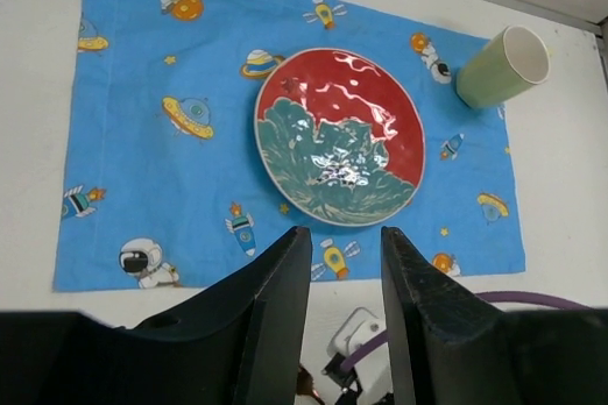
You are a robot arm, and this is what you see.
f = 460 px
> At which pixel can you see the glazed plate, and how far away, in inches? It may not be in the frame, in which case answer none.
<340, 150>, 21.0 in
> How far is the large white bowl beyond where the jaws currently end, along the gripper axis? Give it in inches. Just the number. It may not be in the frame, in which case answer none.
none
